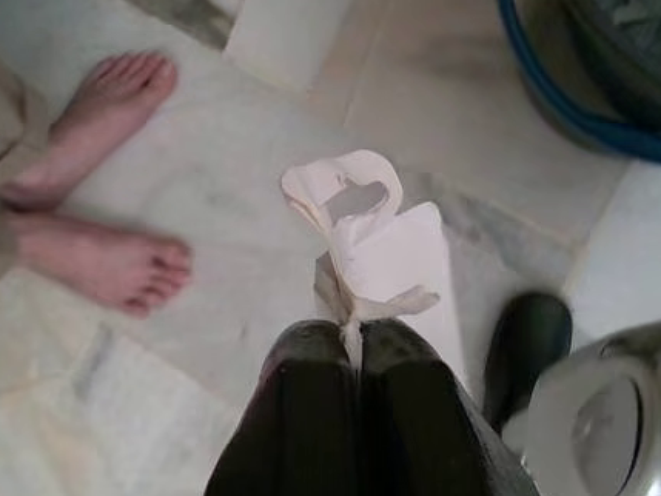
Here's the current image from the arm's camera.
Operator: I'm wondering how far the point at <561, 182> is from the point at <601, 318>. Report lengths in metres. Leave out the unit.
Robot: 0.139
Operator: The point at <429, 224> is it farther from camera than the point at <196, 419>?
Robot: No
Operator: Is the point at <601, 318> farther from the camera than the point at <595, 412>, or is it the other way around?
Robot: point at <601, 318>
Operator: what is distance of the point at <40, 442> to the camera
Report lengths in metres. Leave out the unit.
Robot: 0.725
